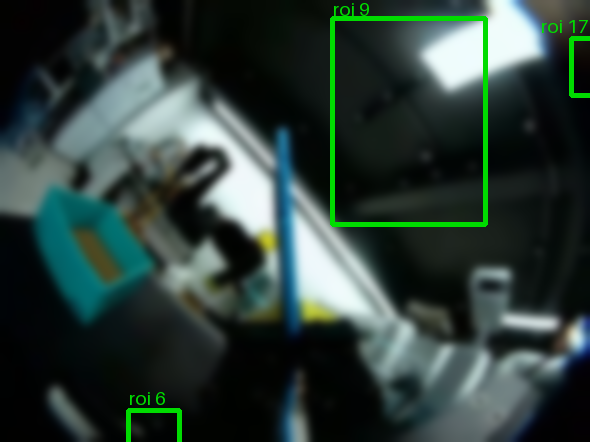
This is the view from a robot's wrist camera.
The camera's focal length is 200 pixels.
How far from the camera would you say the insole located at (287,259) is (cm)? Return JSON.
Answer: {"result_cm": 8}
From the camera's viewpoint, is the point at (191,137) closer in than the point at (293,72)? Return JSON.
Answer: {"result": false}
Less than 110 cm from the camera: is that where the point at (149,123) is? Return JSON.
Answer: {"result": false}
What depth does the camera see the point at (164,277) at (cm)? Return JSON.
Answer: {"result_cm": 187}
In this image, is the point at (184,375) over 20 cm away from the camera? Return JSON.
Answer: {"result": true}
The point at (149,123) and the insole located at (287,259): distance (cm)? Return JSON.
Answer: {"result_cm": 371}
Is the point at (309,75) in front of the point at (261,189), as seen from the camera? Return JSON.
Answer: {"result": true}
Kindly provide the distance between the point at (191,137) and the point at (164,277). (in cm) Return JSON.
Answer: {"result_cm": 238}
